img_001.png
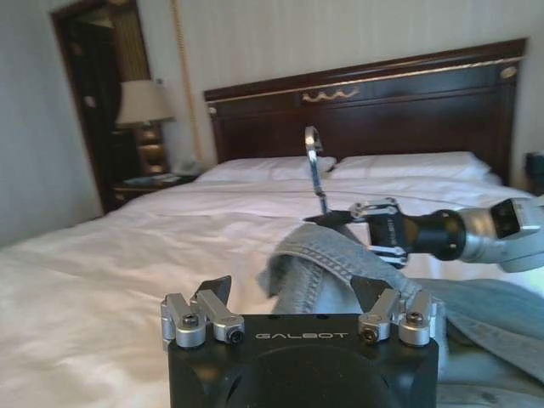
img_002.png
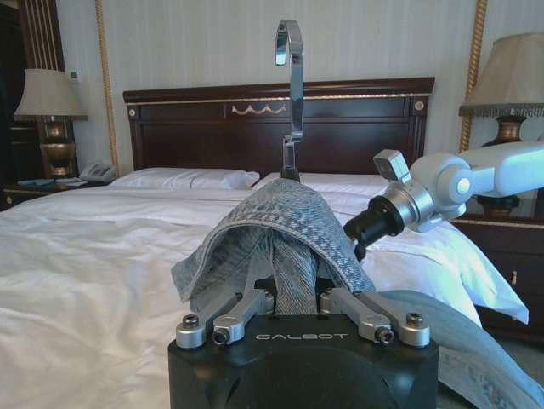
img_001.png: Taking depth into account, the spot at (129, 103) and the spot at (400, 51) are 1.90 metres apart.
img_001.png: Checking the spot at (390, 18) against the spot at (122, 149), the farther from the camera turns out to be the spot at (122, 149).
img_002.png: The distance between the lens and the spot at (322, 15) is 1.88 metres.
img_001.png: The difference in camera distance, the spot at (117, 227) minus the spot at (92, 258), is 0.35 metres.
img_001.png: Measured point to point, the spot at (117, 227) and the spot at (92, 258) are 0.37 metres apart.
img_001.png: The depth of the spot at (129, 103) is 2.49 metres.
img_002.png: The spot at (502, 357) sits 0.52 metres from the camera.
